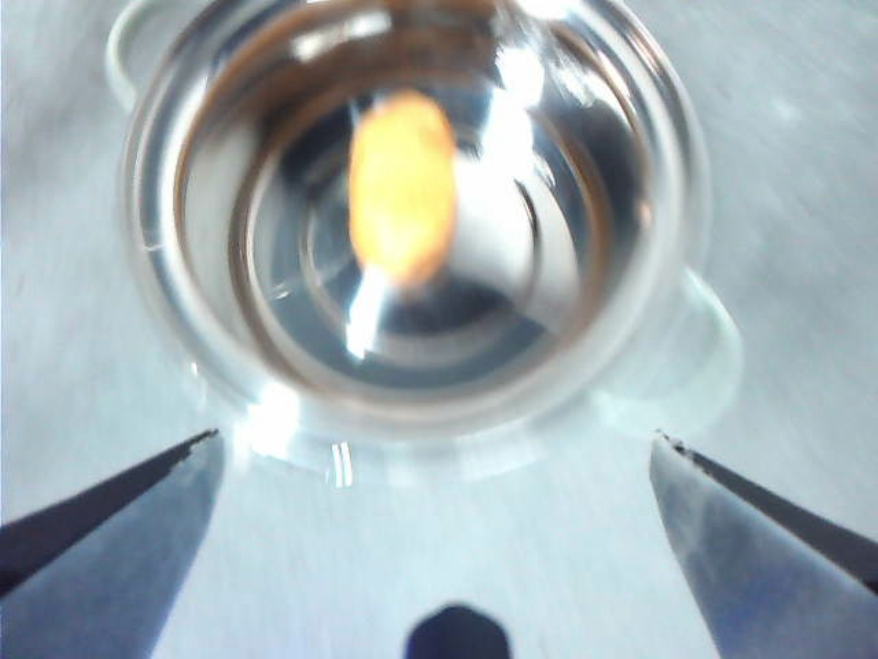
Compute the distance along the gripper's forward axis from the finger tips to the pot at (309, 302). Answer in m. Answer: Roughly 0.208 meters.
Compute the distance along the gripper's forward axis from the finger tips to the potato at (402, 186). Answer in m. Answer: Roughly 0.170 meters.
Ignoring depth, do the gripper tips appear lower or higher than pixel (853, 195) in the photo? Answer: In the photo, the gripper tips appear lower than pixel (853, 195).
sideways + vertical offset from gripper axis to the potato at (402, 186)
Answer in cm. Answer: Go 2.1 centimeters left and 3.1 centimeters up.
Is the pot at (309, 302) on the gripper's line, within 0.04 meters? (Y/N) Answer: N.
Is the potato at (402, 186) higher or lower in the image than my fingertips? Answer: The potato at (402, 186) is higher in the image.
